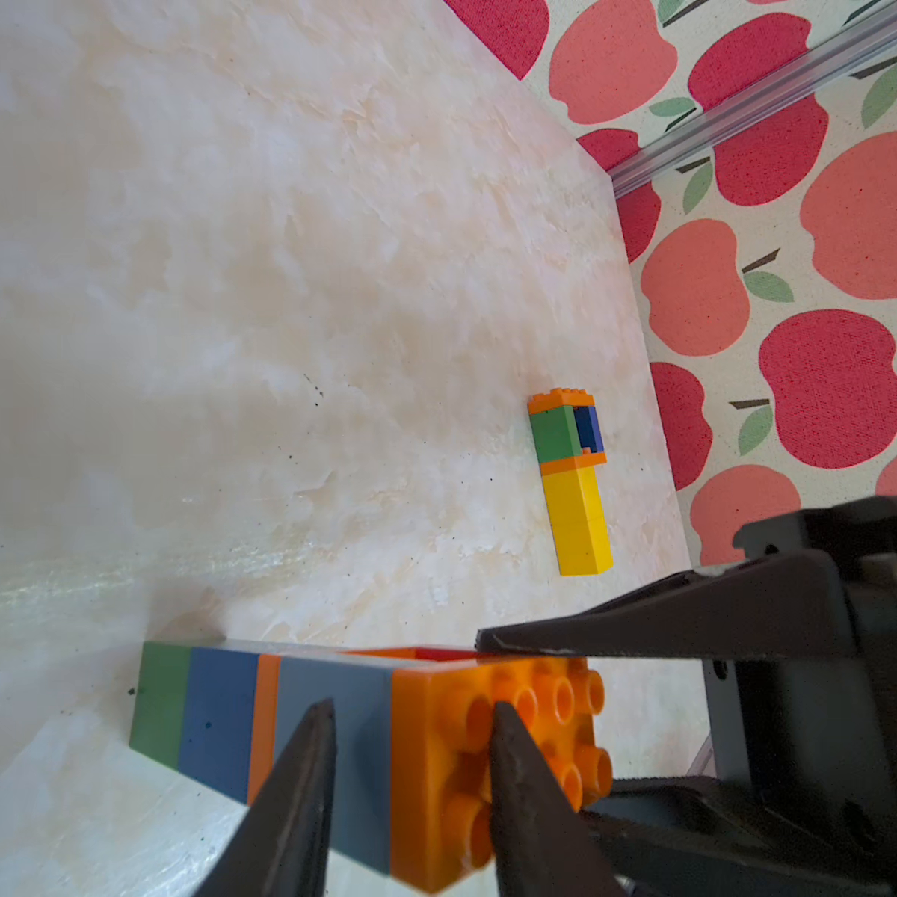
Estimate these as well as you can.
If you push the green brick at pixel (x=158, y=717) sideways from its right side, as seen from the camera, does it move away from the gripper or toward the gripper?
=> away from the gripper
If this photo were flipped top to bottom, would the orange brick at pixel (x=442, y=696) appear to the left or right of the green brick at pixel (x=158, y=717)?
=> right
